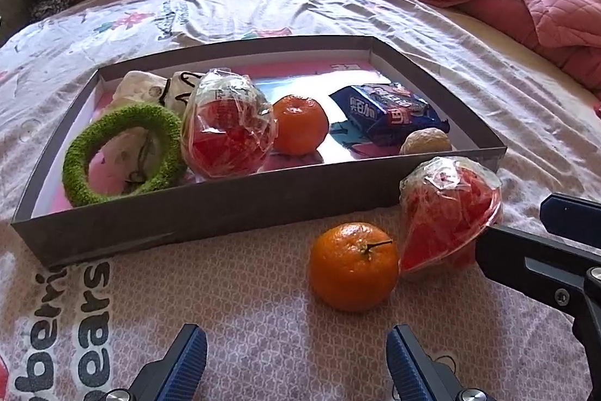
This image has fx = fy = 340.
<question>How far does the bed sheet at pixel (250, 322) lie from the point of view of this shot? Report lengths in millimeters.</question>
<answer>about 140 mm</answer>
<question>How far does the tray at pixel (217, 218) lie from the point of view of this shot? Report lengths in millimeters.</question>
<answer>about 165 mm</answer>
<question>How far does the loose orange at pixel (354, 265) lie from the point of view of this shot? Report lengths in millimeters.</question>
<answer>about 130 mm</answer>
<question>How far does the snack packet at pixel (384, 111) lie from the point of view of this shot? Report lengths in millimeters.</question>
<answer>about 200 mm</answer>
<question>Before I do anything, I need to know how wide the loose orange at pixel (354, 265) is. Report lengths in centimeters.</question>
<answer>about 3.8 cm</answer>
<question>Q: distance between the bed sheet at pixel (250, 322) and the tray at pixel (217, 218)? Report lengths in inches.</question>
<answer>about 2.2 in</answer>
